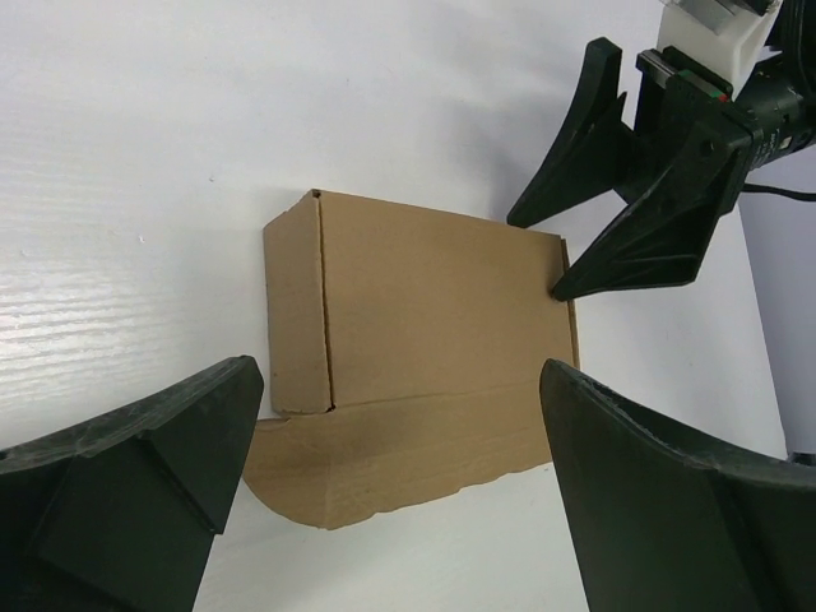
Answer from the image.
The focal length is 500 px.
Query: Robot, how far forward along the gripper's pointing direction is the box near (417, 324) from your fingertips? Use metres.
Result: 0.058m.
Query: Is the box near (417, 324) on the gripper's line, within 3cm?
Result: No.
